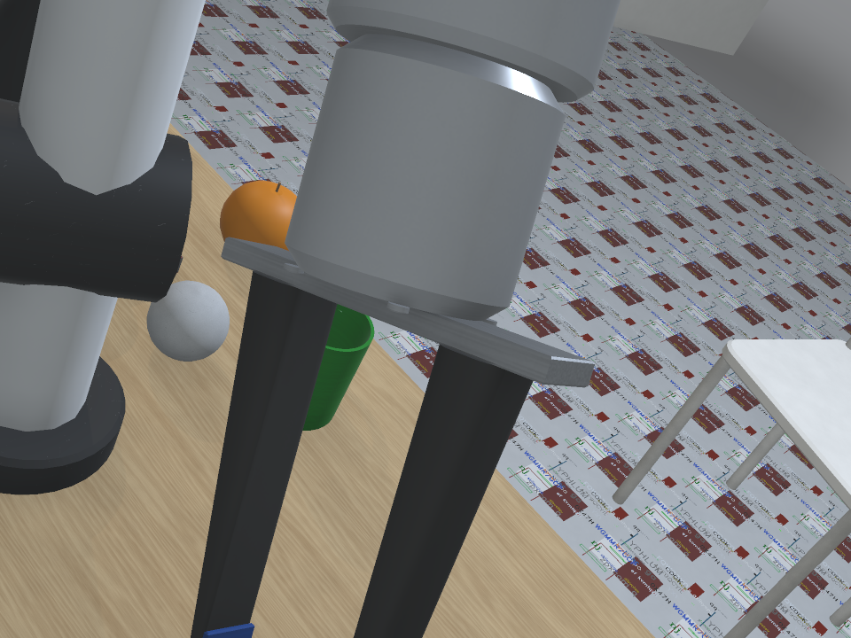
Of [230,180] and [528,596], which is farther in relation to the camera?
[230,180]

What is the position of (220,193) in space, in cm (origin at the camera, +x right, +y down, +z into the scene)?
(-21.4, -13.1, 108.0)

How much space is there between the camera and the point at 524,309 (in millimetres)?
2702

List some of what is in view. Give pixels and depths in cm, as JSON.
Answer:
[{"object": "ball", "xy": [189, 322], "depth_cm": 82.5}]

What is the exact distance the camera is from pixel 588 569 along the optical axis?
878 millimetres

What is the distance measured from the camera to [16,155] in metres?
0.577

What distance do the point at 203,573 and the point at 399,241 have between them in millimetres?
108

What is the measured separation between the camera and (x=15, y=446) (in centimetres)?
68.9

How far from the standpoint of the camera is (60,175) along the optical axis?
0.585 metres

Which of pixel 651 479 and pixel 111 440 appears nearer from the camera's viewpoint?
pixel 111 440

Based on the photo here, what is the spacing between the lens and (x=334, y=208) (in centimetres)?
22.4

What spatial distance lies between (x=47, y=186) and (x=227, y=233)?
393 mm

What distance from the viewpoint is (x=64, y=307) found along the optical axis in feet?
2.100

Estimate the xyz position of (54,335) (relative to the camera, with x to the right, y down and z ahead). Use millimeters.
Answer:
(-233, 10, 653)

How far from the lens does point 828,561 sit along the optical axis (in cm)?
241.0

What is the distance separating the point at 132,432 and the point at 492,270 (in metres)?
0.613

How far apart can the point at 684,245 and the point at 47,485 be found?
2.955m

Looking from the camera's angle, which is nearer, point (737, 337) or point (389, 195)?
point (389, 195)
